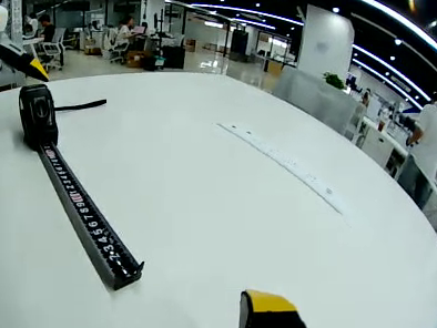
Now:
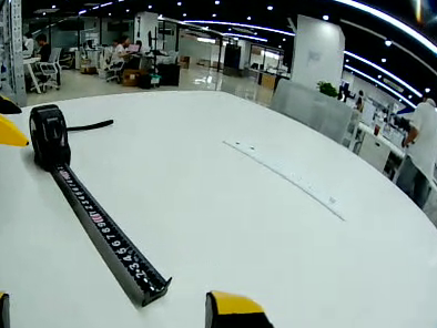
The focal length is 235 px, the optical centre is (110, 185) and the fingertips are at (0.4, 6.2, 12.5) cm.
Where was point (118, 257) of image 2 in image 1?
[93, 238]
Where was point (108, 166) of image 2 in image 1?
[96, 146]
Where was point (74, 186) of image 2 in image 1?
[58, 165]
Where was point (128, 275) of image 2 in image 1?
[101, 257]
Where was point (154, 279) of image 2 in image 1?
[127, 262]
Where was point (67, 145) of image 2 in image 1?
[54, 124]
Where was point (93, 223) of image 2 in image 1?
[72, 202]
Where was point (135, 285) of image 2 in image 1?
[108, 267]
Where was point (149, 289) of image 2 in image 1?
[122, 272]
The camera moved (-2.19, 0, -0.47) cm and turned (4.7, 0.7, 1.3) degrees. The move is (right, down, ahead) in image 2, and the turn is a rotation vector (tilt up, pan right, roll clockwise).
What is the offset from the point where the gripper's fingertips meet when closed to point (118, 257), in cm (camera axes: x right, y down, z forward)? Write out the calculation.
In image 1: (93, 238)
Lens distortion: small
Without the rotation = (93, 238) rotated by (-4.7, -0.7, -1.3) degrees = (91, 259)
Disparity in x = 91 - 118 = -27 px
Pixels from centre = 91 - 110 = -19 px
Depth = (focal length × move right - pixels from centre × move ahead) / disparity = (235 × (-2.19) - (-19) × (-0.47)) / (-27) = (-514.65 - 8.93) / (-27) = -523.58 / (-27) = 19.4 cm
Right of the camera ≈ 0.6 cm
Down from the camera ≈ 6.2 cm
From the fingertips = (right, down, depth) - fingertips = (0.6, 6.2, 19.4) - (0.4, 6.2, 12.5) = (0.2, 0.0, 6.9) cm
If I closed now, would that point be between the fingertips? no
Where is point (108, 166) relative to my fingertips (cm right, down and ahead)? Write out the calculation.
In image 1: (96, 146)
Lens distortion: small
Without the rotation = (96, 146) rotated by (-4.7, -0.7, -1.3) degrees = (93, 166)
Disparity in x = 93 - 108 = -15 px
Pixels from centre = 93 - 110 = -17 px
Depth = (focal length × move right - pixels from centre × move ahead) / disparity = (235 × (-2.19) - (-17) × (-0.47)) / (-15) = (-514.65 - 7.99) / (-15) = -522.64 / (-15) = 34.8 cm
Right of the camera = (x - centre x) × depth / focal length = (108 - 110) × 34.8 / 235 = -0.3 cm
Down from the camera = (y - centre y) × depth / focal length = (166 - 185) × 34.8 / 235 = -2.8 cm
From the fingertips = (right, down, depth) - fingertips = (-0.3, -2.8, 34.8) - (0.4, 6.2, 12.5) = (-0.7, -9.0, 22.3) cm
If I closed now, would that point be between the fingertips? no
